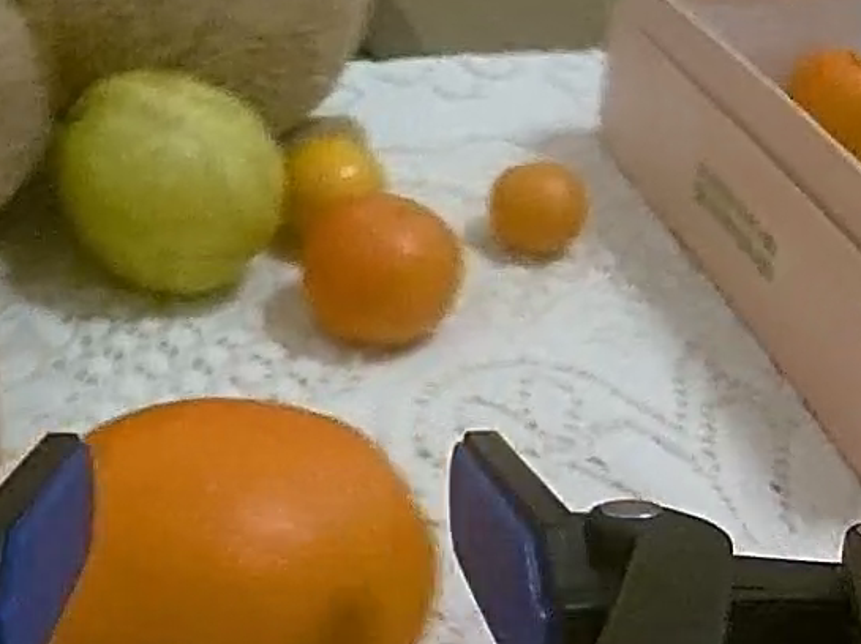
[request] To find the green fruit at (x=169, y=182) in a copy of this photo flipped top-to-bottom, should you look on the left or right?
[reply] Left
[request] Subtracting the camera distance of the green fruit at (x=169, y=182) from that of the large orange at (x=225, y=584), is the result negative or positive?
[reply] Negative
